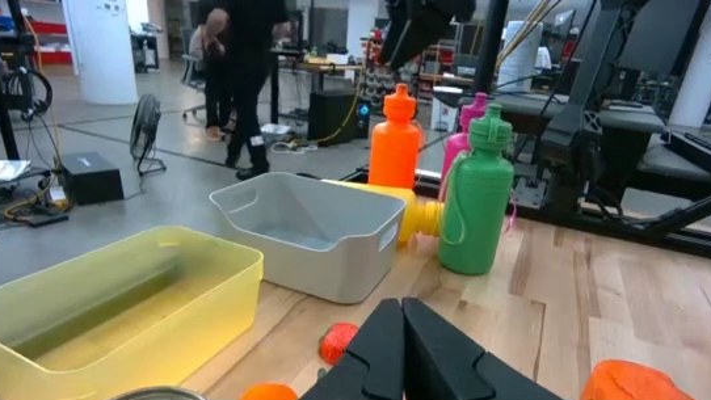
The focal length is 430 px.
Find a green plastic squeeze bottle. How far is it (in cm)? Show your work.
Position in the image: (480, 184)
Opposite edges: (462, 273), (496, 103)
Span in the image = √((496 - 462)² + (273 - 103)²) = 173 px
Actual span ≈ 19.7 cm
Distance = focal length × actual span / span in the image = 430 × 19.7 / 173 = 49.0 cm
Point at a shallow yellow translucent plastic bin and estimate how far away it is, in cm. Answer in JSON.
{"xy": [104, 327], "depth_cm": 36.2}
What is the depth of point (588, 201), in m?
0.77
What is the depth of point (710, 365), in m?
0.39
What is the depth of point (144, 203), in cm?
296.9
